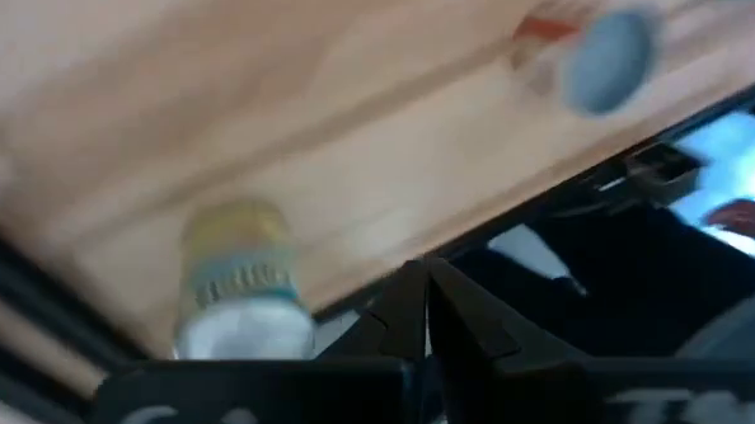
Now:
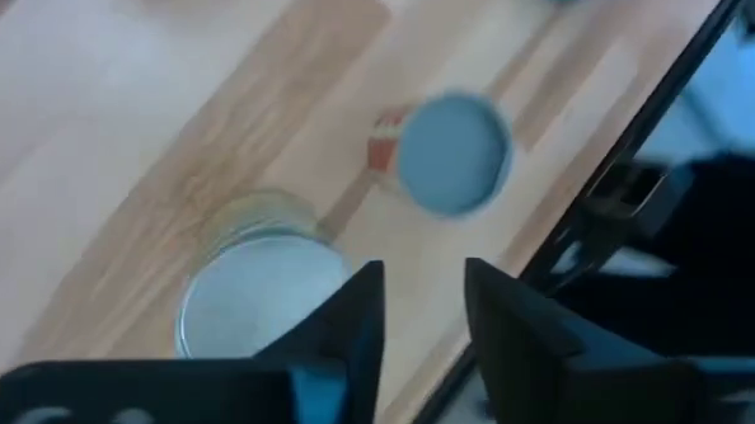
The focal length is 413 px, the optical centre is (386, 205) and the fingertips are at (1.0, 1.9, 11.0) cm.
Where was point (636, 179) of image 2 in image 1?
[676, 160]
